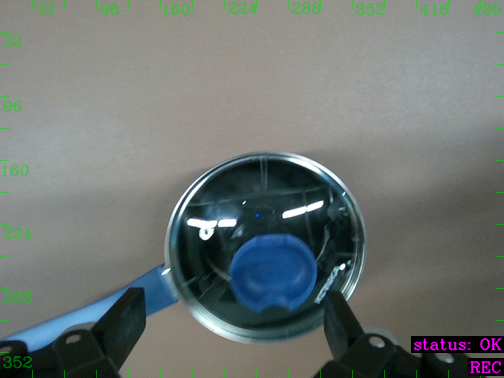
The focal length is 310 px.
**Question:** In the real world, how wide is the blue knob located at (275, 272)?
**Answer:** 60 mm

